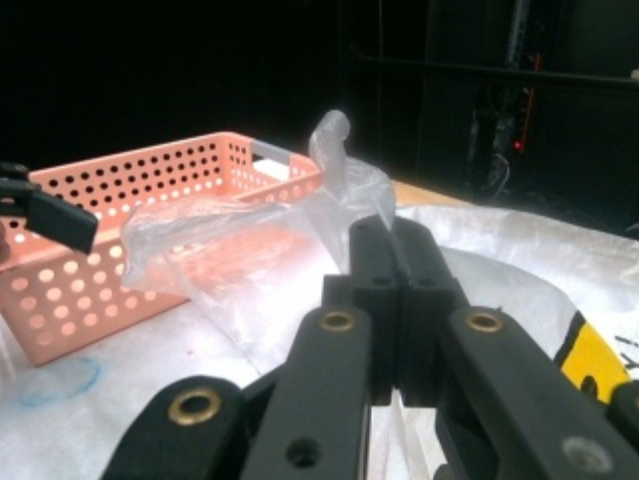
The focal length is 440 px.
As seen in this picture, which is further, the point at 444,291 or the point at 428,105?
the point at 428,105

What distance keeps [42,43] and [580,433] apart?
1202mm

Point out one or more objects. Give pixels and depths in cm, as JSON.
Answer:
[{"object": "pink basket", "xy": [128, 201], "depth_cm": 51.2}]

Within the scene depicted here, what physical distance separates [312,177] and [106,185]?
9.39 inches

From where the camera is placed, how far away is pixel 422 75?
3.816 feet

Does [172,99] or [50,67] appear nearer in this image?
[50,67]

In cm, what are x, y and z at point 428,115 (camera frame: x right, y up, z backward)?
(36.7, 41.9, -143.3)

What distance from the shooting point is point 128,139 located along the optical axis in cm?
117.0

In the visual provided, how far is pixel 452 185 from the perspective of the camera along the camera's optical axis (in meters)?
1.662

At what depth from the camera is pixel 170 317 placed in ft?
1.195

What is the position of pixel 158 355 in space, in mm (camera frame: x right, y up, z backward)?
(-116, -83, -324)

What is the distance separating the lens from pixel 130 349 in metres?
0.332

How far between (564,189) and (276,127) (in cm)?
118.0

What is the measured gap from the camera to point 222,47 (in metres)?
1.309

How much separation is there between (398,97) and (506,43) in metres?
0.676

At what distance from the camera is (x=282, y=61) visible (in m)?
1.485

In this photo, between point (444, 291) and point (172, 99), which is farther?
point (172, 99)

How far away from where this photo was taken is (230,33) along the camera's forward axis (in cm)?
131.4
